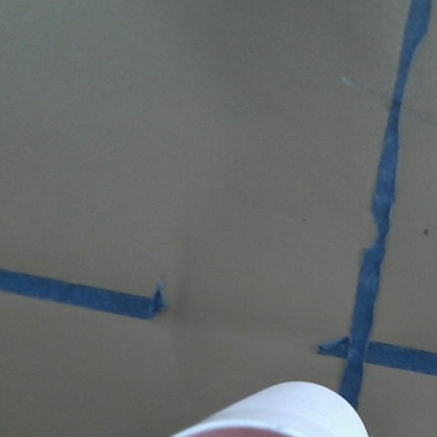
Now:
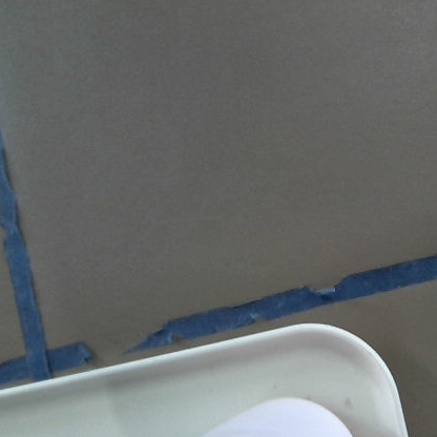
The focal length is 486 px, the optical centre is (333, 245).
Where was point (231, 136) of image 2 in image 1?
out of view
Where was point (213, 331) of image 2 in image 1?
out of view
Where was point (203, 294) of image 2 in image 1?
out of view
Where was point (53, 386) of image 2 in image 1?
out of view
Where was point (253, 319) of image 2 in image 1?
out of view
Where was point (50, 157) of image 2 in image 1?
out of view
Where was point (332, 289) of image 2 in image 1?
out of view
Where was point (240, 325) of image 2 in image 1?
out of view
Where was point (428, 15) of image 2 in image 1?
out of view
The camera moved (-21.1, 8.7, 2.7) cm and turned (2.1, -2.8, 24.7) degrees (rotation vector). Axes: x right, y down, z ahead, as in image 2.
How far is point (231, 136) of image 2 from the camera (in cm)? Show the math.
Same point in image 1: out of view, so can't triangulate
Estimated depth ≈ 21.1 cm
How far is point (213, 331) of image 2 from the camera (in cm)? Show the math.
Same point in image 1: out of view, so can't triangulate
Estimated depth ≈ 20.7 cm
